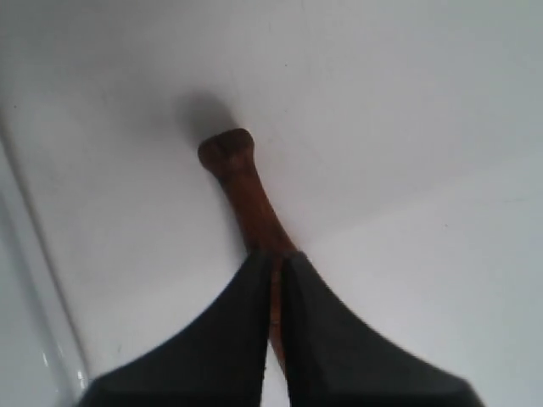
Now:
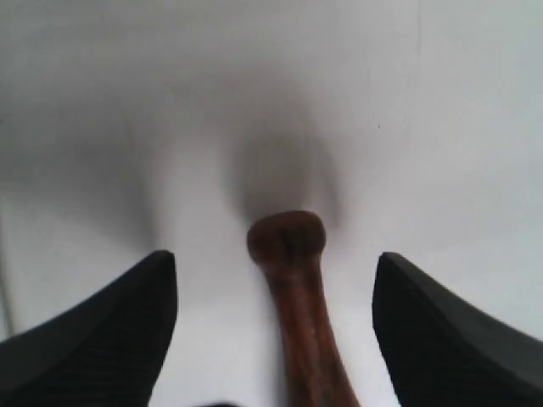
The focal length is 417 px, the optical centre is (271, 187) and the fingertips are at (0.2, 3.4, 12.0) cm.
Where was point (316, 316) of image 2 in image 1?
[255, 192]
